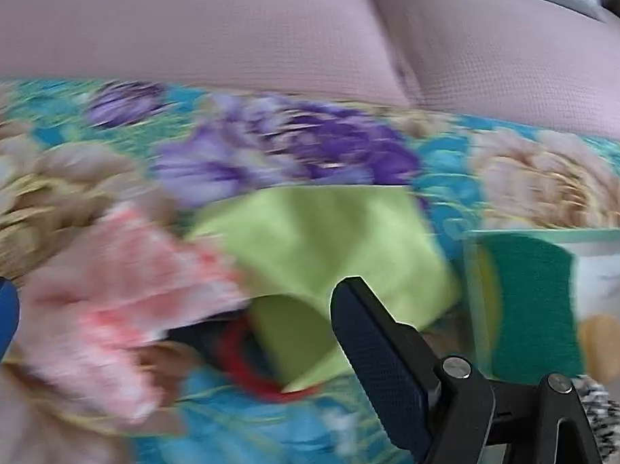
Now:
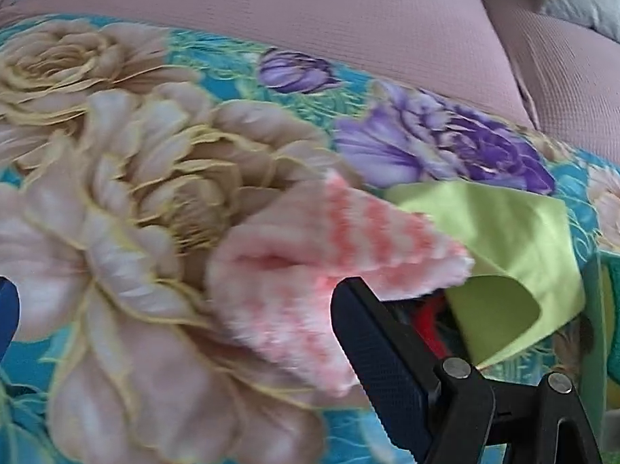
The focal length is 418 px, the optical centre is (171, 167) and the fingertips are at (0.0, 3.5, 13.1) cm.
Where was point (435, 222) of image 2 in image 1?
[223, 241]
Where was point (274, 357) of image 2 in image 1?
[67, 389]
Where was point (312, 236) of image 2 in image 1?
[80, 274]
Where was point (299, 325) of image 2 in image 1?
[76, 359]
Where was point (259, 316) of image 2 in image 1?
[45, 352]
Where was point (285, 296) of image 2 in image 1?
[59, 333]
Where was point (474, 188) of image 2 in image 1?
[298, 191]
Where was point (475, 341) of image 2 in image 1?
[283, 364]
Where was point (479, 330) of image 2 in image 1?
[286, 351]
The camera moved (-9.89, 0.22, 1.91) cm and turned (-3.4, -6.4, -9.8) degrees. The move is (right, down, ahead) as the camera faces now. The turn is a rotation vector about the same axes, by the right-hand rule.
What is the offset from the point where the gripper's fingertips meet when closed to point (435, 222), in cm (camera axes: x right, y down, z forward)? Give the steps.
Match in image 1: (223, 241)
Lens distortion: too large to triangulate
Depth ~ 21.7 cm
Right of the camera ~ 16.1 cm
Down from the camera ~ 3.3 cm
Offset = (right, down, depth) - fingertips = (16.1, 3.3, 21.7) - (0.0, 3.5, 13.1) = (16.1, -0.2, 8.6) cm
Between the fingers? no
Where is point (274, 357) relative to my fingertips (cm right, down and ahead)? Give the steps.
Match in image 1: (67, 389)
Lens distortion: too large to triangulate
Depth ~ 18.5 cm
Right of the camera ~ 5.0 cm
Down from the camera ~ 9.3 cm
Offset = (right, down, depth) - fingertips = (5.0, 9.3, 18.5) - (0.0, 3.5, 13.1) = (5.0, 5.8, 5.4) cm
Between the fingers? no
